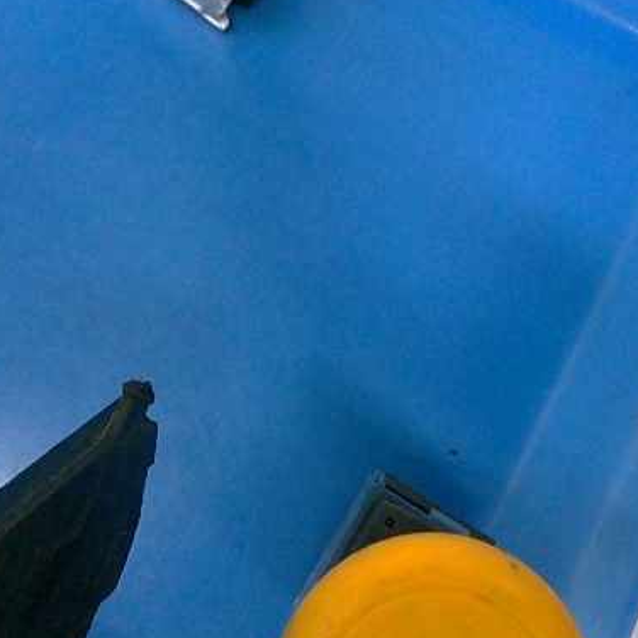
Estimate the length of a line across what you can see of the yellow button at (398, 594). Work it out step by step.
Physical size ≈ 3.0 cm
Edges: (307, 594), (555, 594)
Size in pixels = 555 - 307 = 248 px
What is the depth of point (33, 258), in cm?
16.4
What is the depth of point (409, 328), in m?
0.164
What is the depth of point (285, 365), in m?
0.161
